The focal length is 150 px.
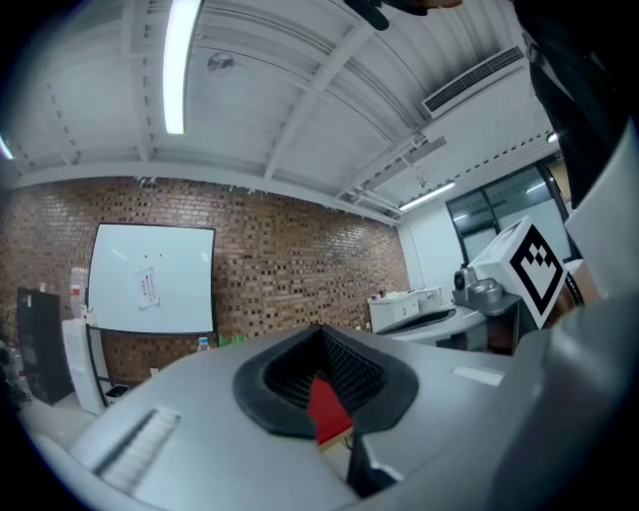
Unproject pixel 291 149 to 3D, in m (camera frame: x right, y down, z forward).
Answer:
(-0.386, -1.424, 1.791)

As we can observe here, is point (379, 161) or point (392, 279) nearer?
point (379, 161)

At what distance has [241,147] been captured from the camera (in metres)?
1.604

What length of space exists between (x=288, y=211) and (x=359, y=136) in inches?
56.68

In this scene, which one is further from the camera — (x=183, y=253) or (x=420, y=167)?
(x=420, y=167)

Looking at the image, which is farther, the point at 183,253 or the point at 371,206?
the point at 371,206

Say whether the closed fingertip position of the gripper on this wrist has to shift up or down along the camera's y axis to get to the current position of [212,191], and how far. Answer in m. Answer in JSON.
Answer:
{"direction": "up", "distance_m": 0.822}

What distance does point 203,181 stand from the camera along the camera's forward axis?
4.892ft

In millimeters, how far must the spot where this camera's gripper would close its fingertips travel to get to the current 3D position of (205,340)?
573

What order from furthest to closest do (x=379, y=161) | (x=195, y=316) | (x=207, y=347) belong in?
(x=379, y=161), (x=195, y=316), (x=207, y=347)

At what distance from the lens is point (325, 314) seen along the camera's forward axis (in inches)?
77.78

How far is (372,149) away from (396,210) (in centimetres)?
172.2

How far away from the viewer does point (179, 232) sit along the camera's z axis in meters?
1.023

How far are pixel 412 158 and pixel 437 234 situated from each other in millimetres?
2013

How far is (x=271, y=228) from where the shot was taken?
6.124ft

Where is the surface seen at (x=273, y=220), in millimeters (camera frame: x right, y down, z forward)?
(-611, -444, 1911)

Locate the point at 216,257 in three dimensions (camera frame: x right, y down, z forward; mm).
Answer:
(-1098, 46, 1419)

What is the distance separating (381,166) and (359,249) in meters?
1.445

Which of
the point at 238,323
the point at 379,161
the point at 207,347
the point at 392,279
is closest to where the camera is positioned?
the point at 207,347

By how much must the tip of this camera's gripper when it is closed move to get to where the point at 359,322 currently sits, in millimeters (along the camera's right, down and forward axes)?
(648, 1073, 2163)

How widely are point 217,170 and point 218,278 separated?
1.417 meters

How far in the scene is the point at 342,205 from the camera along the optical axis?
2740 mm

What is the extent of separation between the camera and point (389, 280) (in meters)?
3.015

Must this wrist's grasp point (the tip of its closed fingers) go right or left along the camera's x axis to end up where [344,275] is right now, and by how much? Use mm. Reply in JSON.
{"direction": "right", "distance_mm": 395}

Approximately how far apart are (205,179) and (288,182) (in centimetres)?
127.2

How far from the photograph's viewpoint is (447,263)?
283.6 cm

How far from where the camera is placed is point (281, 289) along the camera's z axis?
1.734 meters
